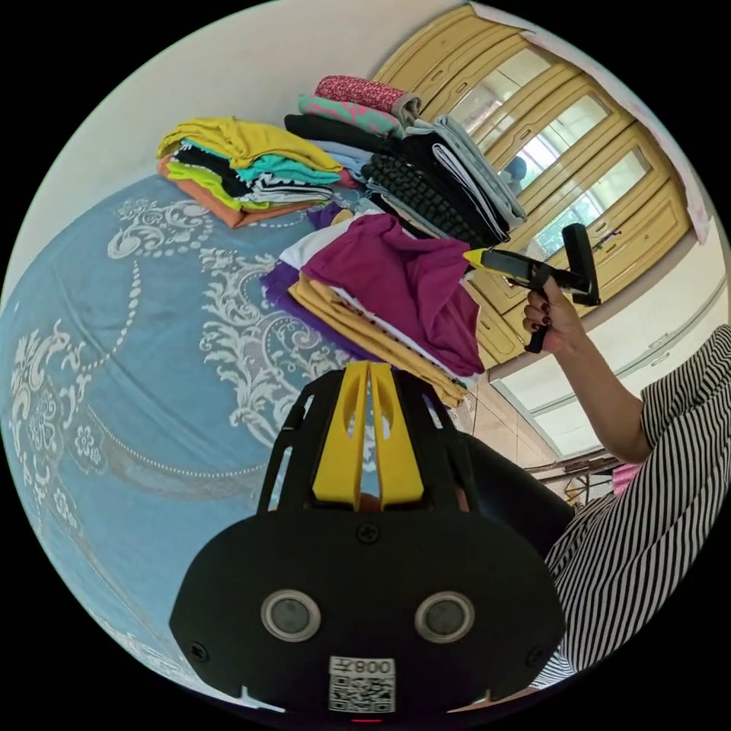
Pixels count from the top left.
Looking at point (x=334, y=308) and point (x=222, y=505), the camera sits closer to point (x=222, y=505).
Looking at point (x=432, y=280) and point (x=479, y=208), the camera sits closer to point (x=432, y=280).
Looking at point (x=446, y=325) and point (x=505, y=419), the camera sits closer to point (x=446, y=325).
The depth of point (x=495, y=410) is 1839 millimeters.
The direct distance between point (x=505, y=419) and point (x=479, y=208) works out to 2035 millimeters.
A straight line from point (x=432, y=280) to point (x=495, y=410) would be 1924 millimeters long.
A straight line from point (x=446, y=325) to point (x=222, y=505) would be 413 millimeters long.
